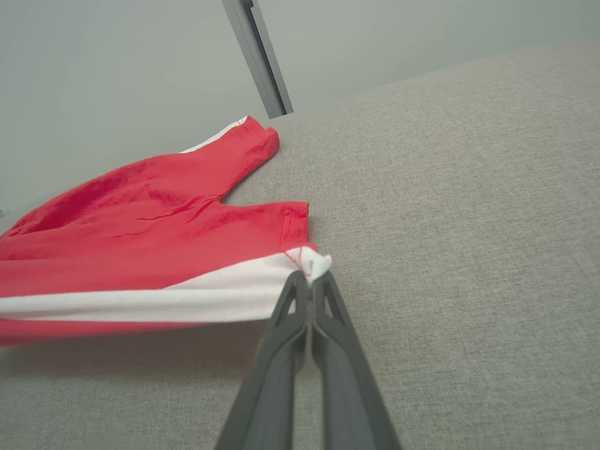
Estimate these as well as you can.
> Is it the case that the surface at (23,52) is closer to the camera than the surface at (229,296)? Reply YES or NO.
NO
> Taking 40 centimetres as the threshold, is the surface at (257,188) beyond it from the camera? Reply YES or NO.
NO
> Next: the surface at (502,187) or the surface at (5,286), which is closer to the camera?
the surface at (5,286)
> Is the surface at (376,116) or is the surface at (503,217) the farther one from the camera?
the surface at (376,116)
